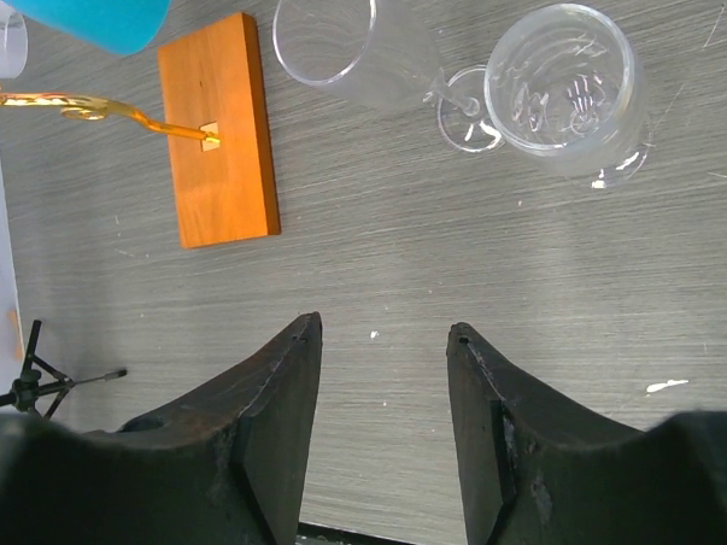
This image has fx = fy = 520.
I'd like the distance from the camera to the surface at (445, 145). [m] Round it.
0.42
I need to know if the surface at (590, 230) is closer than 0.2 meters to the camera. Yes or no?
No
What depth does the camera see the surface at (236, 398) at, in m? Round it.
0.09
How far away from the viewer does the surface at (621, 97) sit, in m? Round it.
0.20
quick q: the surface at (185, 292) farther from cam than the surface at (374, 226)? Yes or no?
Yes
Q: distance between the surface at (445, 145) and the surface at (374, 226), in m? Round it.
0.09
